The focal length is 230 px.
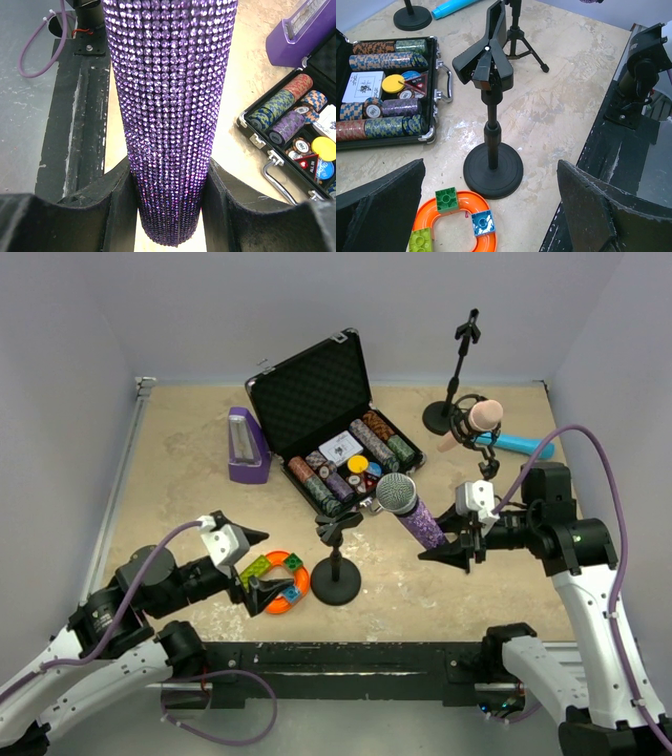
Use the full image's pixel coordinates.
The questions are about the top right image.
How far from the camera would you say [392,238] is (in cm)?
10.2

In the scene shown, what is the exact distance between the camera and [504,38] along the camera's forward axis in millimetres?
215

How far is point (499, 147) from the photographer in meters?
0.428

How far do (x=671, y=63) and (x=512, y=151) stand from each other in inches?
12.85

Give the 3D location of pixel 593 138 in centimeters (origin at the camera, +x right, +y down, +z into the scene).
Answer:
(18.3, 2.5, 46.1)

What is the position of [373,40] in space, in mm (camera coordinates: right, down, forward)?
(-325, -213, 555)

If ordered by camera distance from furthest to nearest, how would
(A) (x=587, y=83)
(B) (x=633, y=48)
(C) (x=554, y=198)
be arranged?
(A) (x=587, y=83), (B) (x=633, y=48), (C) (x=554, y=198)

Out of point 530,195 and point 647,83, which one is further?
point 647,83

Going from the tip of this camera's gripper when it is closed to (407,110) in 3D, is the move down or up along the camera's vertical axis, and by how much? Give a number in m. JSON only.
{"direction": "up", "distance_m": 0.056}

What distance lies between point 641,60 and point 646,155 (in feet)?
0.594

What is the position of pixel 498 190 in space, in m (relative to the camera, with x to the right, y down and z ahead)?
(-0.010, 0.110, 0.385)

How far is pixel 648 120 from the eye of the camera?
48.5 cm

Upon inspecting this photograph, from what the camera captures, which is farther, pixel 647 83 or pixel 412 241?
pixel 647 83

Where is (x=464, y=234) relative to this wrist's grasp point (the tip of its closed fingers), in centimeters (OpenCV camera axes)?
(-5.5, 14.8, 20.9)

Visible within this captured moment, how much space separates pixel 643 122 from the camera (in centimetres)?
48.1

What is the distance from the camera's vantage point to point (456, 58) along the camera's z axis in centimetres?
18.6

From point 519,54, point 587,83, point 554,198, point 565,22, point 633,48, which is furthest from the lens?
point 565,22

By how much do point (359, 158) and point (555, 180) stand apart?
1.215 feet

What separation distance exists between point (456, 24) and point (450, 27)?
2.0 cm

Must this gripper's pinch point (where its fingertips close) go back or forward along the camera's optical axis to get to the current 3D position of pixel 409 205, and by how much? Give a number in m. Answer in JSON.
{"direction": "back", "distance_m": 0.027}

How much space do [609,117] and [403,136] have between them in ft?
1.379

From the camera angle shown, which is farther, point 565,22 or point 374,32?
point 565,22

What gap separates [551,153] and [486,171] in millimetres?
134

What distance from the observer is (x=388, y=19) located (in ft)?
2.194

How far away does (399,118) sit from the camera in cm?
41.9

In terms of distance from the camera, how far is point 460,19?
68.0cm

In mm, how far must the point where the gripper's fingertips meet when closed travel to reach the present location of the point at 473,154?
275
